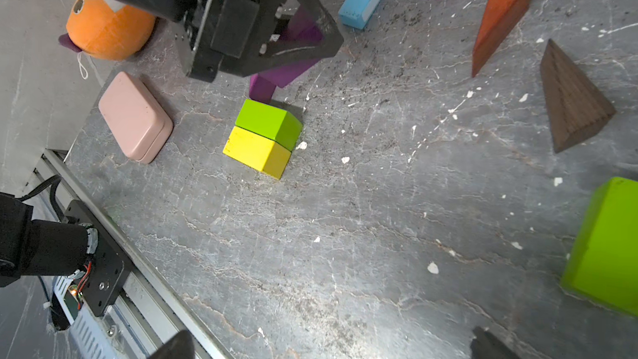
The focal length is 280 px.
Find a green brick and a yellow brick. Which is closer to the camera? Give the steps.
Green brick: at (625, 241), depth: about 14.2 cm
Yellow brick: at (248, 147), depth: about 27.1 cm
Compare the depths: 14.2 < 27.1
Closer to the camera: green brick
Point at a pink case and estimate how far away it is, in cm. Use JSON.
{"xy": [137, 119], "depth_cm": 37.4}
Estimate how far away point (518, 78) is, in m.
0.21
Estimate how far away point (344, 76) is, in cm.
28.3
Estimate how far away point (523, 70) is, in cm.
21.2
